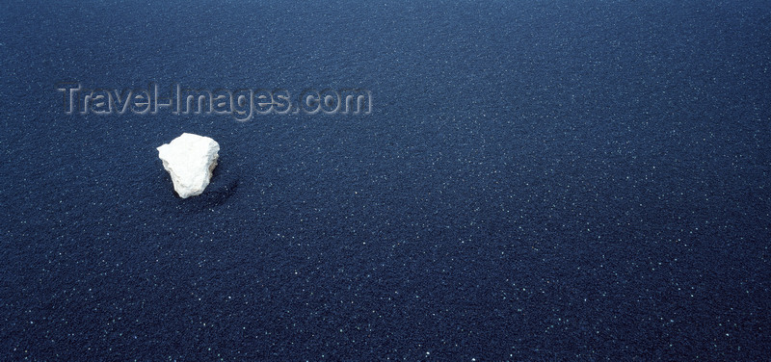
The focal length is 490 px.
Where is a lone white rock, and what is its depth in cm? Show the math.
Position in the image: (190, 163)
Opposite edges: (186, 197), (193, 134)
Apparent size = √((193 - 186)² + (197 - 134)²) = 63 px
True size ≈ 21.0 cm
Depth = focal length × true size / apparent size = 490 × 21.0 / 63 = 163.3 cm
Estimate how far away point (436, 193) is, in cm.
163.9
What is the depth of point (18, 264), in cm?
145.1
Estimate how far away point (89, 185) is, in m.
1.66
